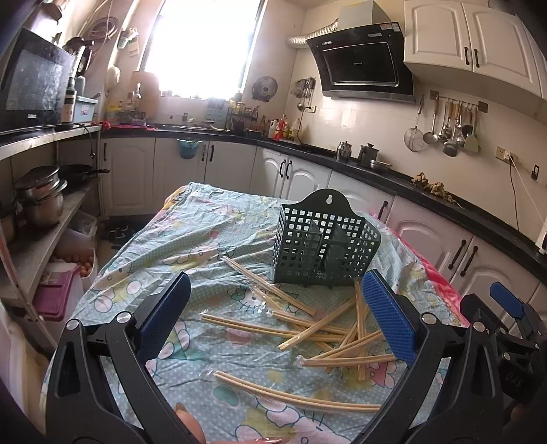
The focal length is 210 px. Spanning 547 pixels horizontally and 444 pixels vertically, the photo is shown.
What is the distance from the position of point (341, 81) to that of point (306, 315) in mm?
1770

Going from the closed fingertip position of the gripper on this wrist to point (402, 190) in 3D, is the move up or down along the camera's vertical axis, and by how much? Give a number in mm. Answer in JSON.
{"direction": "up", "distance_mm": 146}

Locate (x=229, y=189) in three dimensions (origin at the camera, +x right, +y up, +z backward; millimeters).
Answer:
(-363, 237, -1708)

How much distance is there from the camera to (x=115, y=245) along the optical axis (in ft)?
3.623

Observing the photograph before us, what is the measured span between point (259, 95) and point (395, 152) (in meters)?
1.491

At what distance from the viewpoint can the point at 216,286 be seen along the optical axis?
29.2 centimetres

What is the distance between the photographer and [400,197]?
76.0cm

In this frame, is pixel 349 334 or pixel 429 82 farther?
pixel 429 82

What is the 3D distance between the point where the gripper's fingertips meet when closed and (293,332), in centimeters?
16.8

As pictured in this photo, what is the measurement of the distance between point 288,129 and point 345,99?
2.084 ft

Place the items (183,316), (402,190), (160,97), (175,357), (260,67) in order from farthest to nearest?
(260,67)
(160,97)
(402,190)
(183,316)
(175,357)

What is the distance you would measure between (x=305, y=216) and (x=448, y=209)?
24.11 inches

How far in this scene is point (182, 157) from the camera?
135.6 centimetres

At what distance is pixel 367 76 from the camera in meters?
1.173

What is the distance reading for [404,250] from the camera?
55.4cm

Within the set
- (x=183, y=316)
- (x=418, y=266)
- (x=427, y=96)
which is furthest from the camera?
(x=427, y=96)

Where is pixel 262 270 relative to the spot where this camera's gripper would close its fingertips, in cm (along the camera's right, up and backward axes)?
(-1.9, -6.1, -24.5)

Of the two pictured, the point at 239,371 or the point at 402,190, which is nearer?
the point at 239,371

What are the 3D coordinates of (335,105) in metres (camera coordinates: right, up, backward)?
(0.557, 1.006, -1.640)

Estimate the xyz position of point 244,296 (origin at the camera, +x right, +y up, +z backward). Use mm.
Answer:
(-44, -120, -305)

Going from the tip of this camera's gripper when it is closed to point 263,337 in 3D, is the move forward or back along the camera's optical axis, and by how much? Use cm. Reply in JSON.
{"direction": "forward", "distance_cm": 10.8}

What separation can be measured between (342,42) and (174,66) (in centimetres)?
151.1

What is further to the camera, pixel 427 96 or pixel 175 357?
pixel 427 96

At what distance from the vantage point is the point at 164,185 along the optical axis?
4.556 ft

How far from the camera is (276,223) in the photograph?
57.1 centimetres

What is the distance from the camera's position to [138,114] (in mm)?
1372

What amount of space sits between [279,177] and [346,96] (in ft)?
3.089
